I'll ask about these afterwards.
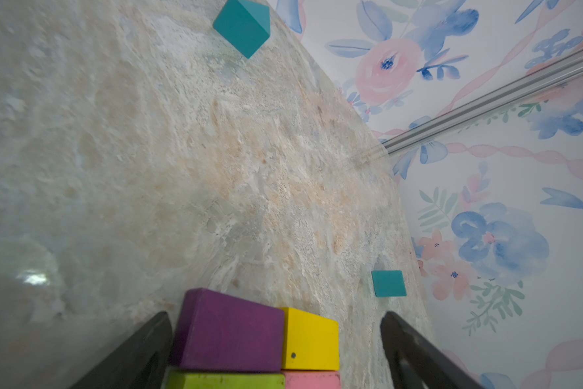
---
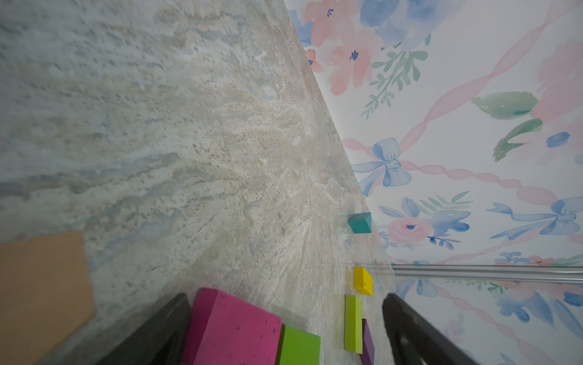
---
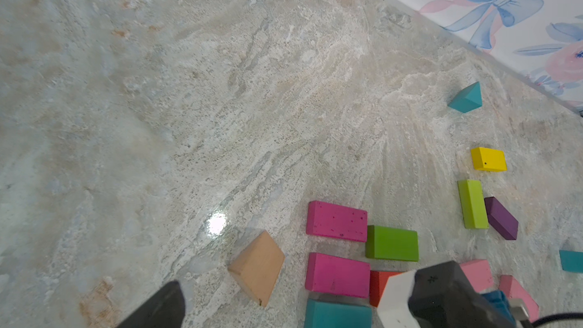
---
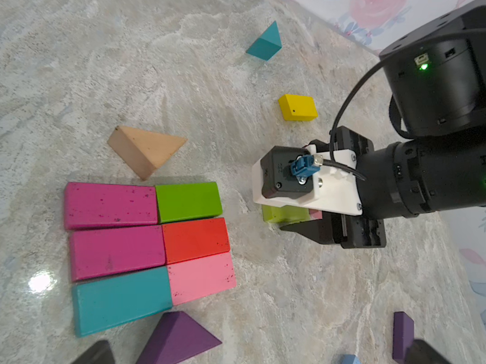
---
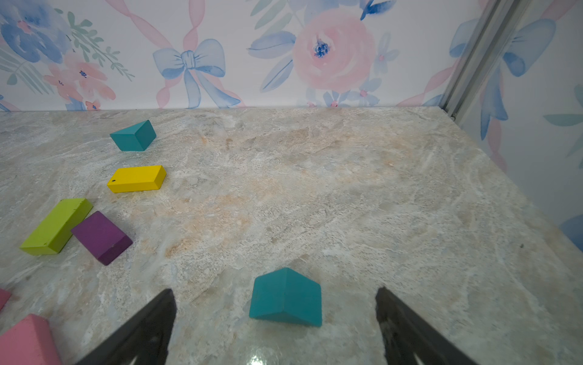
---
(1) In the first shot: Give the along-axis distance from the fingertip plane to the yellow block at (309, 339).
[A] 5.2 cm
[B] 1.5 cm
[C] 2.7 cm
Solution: [C]
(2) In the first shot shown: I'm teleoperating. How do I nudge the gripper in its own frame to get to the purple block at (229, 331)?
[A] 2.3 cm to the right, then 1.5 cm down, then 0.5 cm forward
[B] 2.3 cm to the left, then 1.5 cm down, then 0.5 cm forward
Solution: [B]
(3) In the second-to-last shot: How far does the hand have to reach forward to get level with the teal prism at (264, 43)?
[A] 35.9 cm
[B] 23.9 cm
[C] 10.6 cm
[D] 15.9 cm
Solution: [A]
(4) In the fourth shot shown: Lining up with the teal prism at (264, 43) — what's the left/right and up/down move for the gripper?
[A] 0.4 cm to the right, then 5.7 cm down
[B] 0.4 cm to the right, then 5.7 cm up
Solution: [B]
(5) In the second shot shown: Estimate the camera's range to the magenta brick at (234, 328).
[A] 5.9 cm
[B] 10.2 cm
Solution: [B]
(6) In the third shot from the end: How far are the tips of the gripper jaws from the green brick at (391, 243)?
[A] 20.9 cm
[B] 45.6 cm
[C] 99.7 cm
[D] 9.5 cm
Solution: [A]
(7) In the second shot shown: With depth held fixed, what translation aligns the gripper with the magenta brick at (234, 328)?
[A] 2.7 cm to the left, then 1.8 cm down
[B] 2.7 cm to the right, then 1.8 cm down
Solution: [A]
